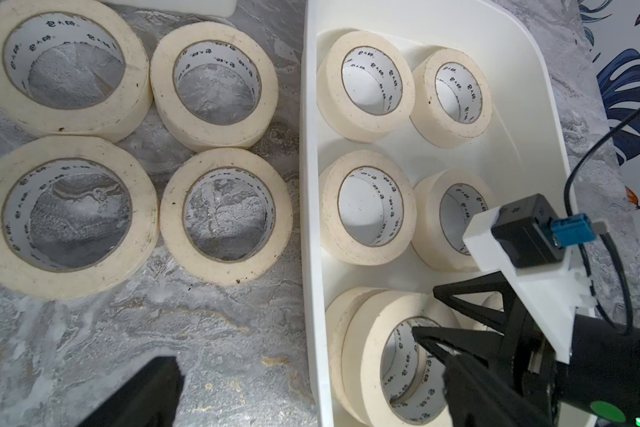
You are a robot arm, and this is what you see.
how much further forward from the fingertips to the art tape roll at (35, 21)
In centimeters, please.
21.5 cm
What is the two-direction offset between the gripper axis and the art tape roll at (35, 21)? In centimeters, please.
Left: 22.2 cm, up: 10.0 cm
